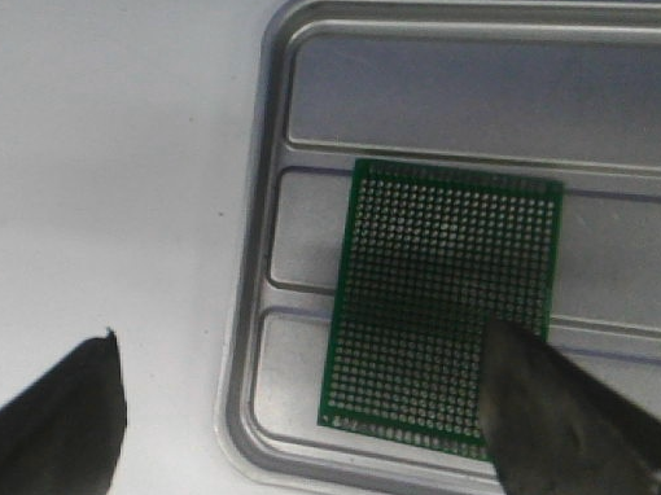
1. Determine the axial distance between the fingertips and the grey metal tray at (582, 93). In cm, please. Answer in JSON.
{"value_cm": 9.1}
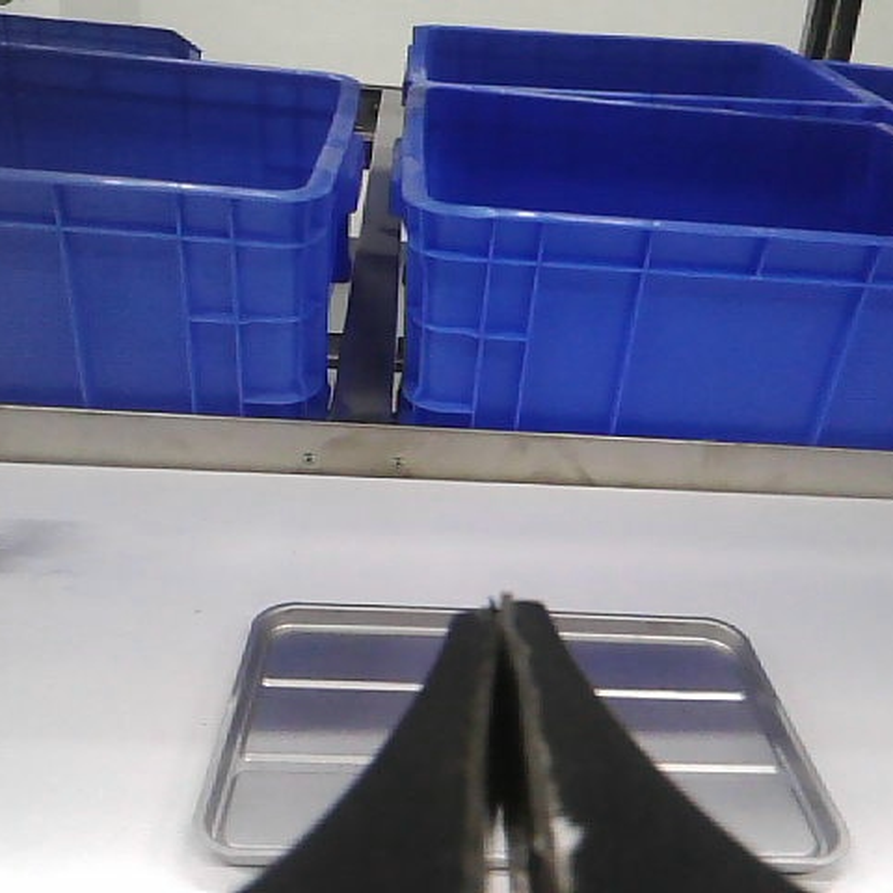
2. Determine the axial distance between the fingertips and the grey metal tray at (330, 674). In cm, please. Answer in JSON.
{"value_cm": 24.6}
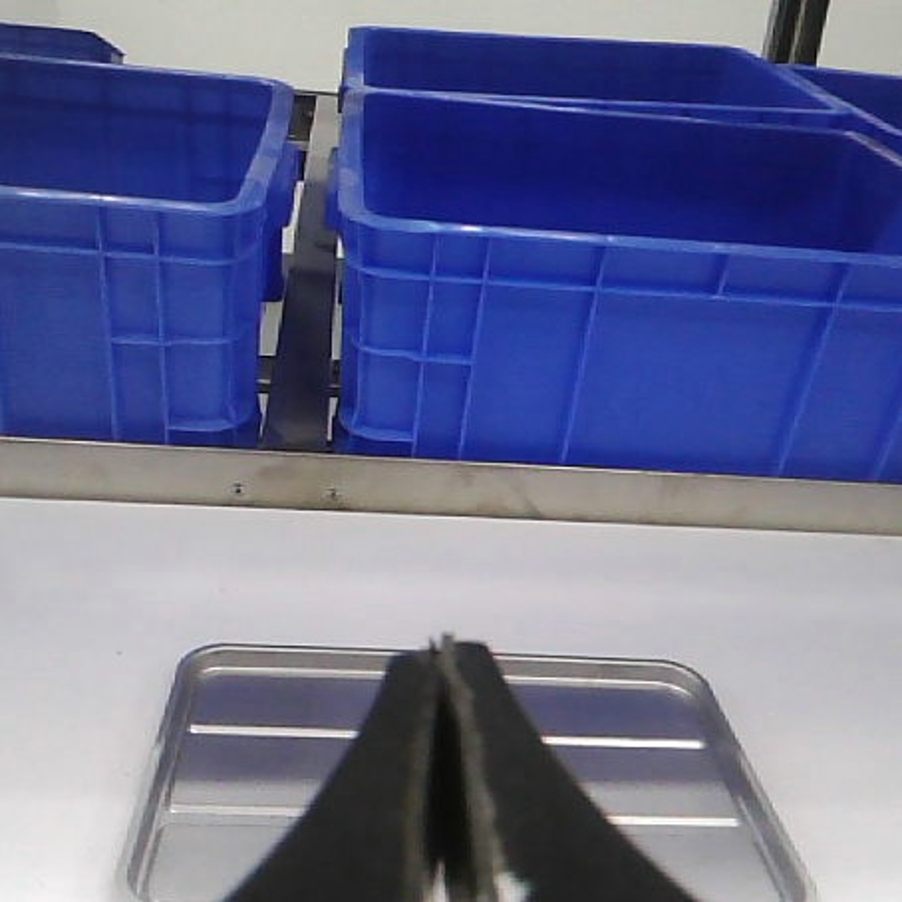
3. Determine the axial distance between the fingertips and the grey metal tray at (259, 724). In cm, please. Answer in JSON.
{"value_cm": 24.3}
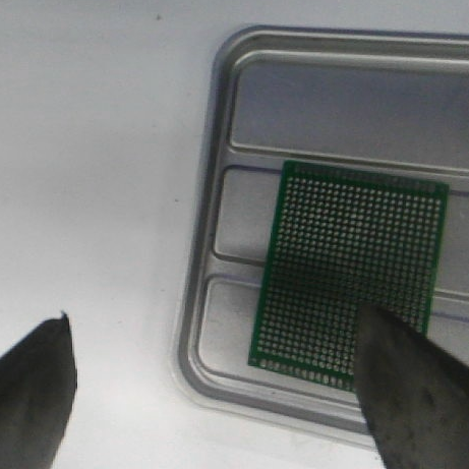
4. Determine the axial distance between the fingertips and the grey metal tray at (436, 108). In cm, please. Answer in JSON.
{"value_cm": 9.5}
